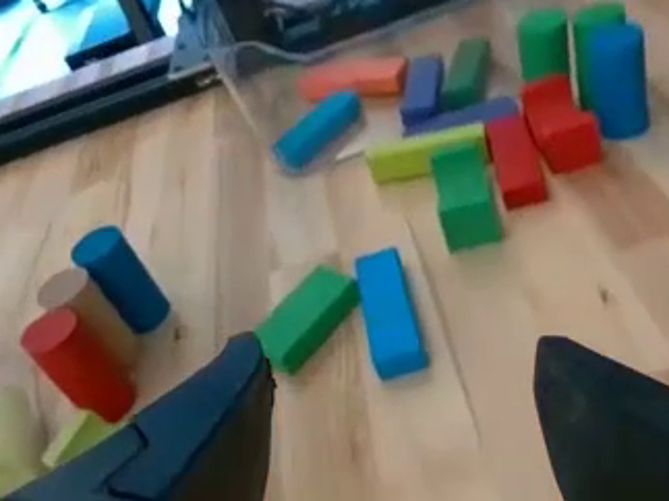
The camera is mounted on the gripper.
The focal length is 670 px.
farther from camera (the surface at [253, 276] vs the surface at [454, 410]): surface at [253, 276]
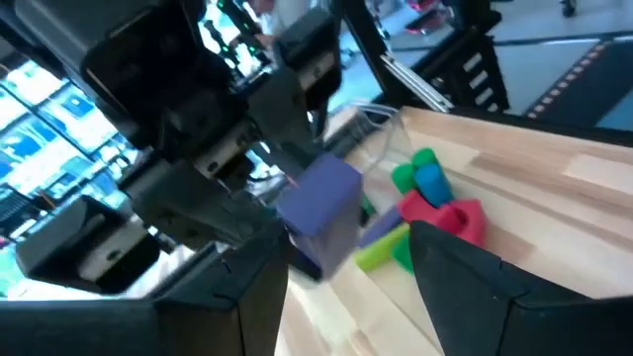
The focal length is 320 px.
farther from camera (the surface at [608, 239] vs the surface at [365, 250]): surface at [365, 250]
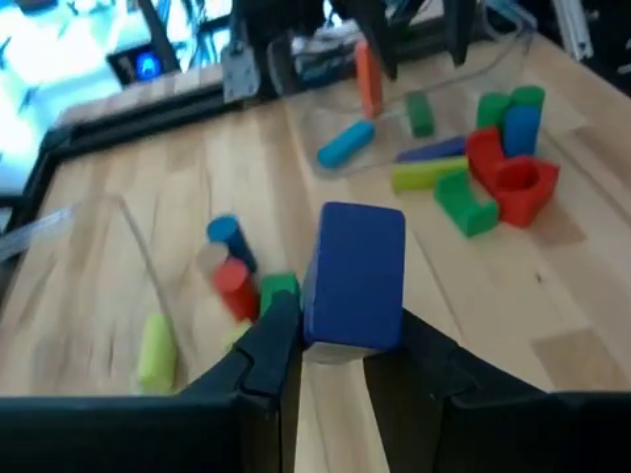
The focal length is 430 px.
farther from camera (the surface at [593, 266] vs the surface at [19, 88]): surface at [19, 88]
